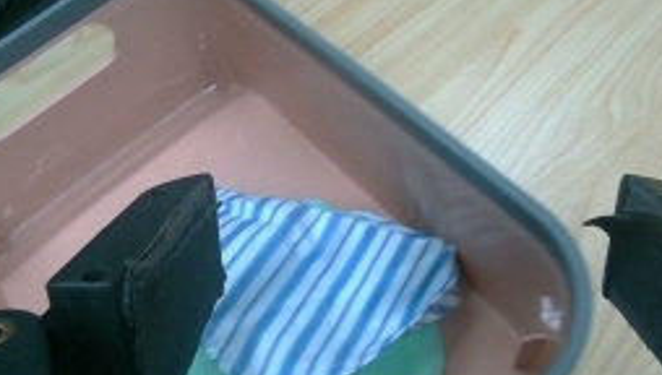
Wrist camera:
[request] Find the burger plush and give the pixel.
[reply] burger plush not found
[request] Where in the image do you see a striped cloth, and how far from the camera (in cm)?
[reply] (327,285), 22.1 cm
